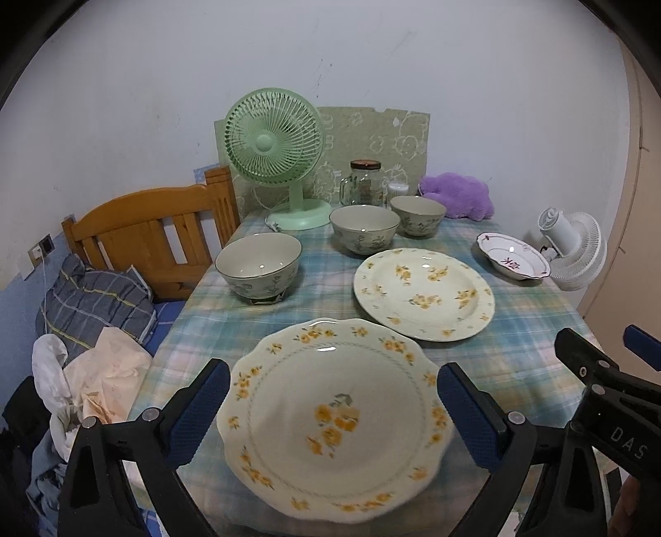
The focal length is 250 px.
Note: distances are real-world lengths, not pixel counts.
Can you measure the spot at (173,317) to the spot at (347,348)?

About 74.1 cm

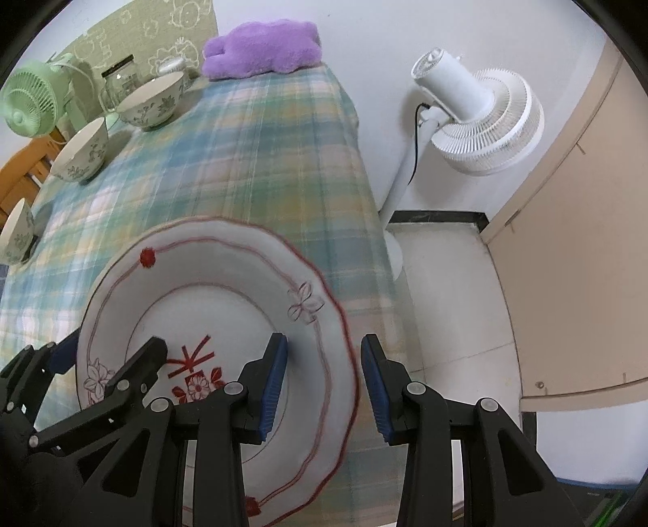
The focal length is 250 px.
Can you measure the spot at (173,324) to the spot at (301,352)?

About 8.5 cm

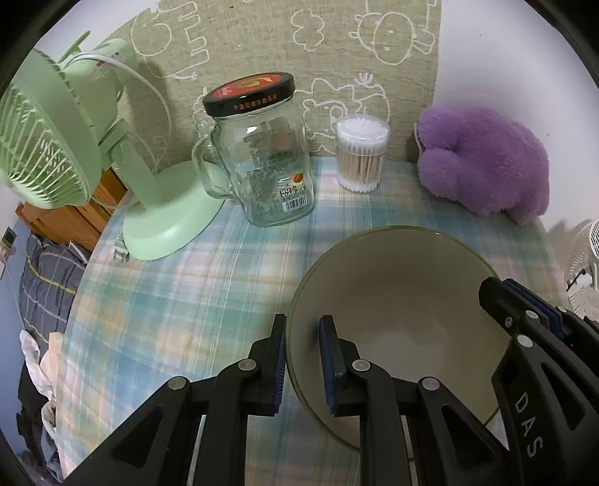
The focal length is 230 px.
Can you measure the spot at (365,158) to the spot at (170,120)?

About 27.8 cm

